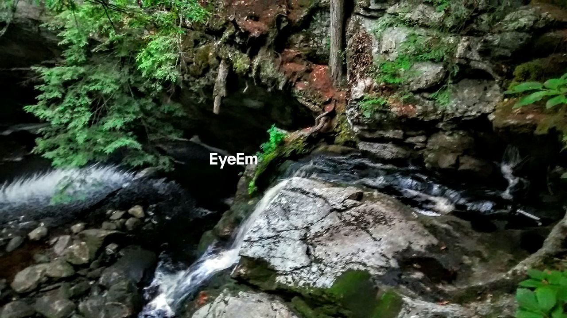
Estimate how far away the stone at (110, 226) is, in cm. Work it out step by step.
Edges: (101, 225), (117, 226)
Physical size ≈ 36.8 cm
Size in the image = √((117 − 101)² + (226 − 225)²) = 16 px
Focal length ≈ 330 px
Depth = focal length × physical size ÷ size in the image = 330 × 36.8 ÷ 16 = 759.0 cm
